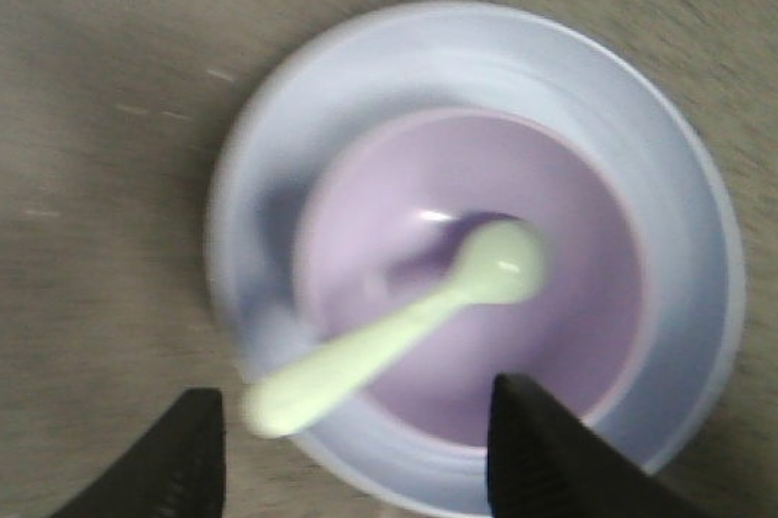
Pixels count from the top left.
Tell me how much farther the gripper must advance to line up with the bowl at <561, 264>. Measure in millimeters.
Approx. 176 mm
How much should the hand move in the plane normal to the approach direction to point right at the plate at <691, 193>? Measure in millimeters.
Right: 146 mm, then down: 23 mm
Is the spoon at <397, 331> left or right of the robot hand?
Right
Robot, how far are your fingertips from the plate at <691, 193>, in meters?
Approx. 0.243 m
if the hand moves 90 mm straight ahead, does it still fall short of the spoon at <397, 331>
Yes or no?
Yes
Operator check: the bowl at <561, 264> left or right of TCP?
Right
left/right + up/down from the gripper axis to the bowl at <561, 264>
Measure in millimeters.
Right: 90 mm, then down: 49 mm
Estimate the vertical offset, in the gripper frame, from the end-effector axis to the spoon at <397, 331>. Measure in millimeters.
Down: 57 mm
